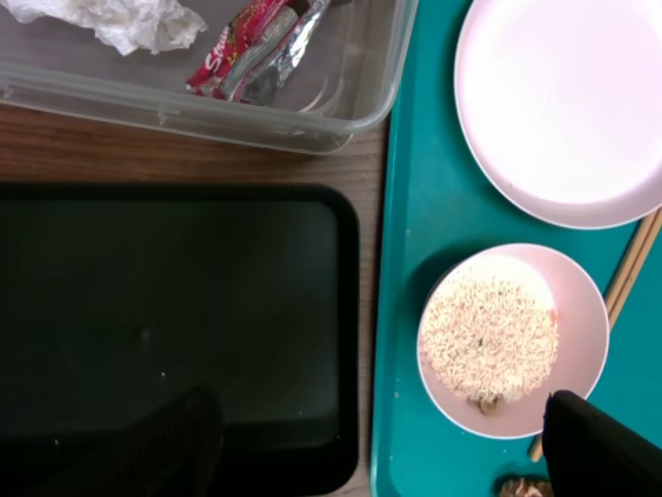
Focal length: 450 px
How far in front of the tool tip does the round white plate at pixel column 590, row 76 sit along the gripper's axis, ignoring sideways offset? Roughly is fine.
around 25 centimetres
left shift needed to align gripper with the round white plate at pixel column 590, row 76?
no
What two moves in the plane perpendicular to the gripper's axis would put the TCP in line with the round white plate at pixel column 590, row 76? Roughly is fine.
14 centimetres to the right / 4 centimetres up
